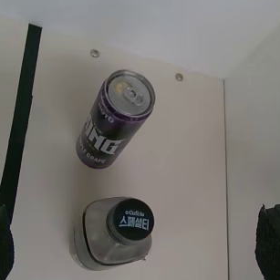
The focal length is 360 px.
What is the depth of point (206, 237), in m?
0.524
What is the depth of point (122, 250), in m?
0.331
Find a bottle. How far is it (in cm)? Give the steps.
Pixel: (97, 241)
Edges: (113, 198), (113, 266)
Size in pixels = 266 - 198 = 68 px
Actual size ~ 6.6 cm
Depth = focal length * actual size / size in pixels = 360 * 6.6 / 68 = 34.9 cm
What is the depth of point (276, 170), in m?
0.460
